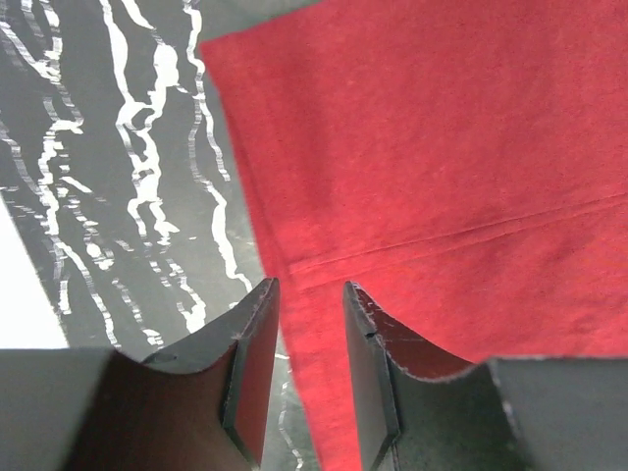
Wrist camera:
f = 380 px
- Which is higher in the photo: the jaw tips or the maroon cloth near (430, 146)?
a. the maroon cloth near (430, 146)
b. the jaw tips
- a.
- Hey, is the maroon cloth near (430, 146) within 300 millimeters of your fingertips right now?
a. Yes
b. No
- a.
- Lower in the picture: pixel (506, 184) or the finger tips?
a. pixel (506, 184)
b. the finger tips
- b.
